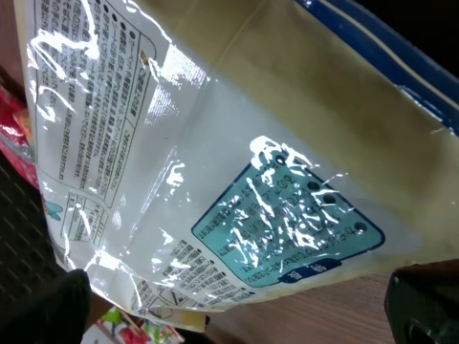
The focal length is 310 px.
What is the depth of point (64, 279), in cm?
8.2
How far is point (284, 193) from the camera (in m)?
0.074
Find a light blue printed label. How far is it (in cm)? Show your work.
Location: (282, 227)
Edge pixels: (232, 183), (327, 270)
Apparent size = √((327 - 232)² + (270 - 183)²) = 129 px
Physical size ≈ 3.5 cm
Distance = focal length · physical size / apparent size = 310 · 3.5 / 129 = 8.4 cm
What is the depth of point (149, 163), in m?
0.095
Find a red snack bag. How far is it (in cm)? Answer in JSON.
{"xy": [1, 111], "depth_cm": 26.1}
